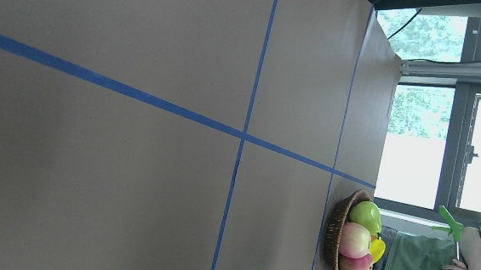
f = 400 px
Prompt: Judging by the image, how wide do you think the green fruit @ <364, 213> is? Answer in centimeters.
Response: approx. 7.8 centimeters

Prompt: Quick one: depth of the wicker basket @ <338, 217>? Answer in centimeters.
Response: approx. 90.6 centimeters

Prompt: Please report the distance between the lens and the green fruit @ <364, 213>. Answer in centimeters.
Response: approx. 95.6 centimeters

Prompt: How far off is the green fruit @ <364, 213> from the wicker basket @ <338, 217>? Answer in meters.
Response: approx. 0.095 meters

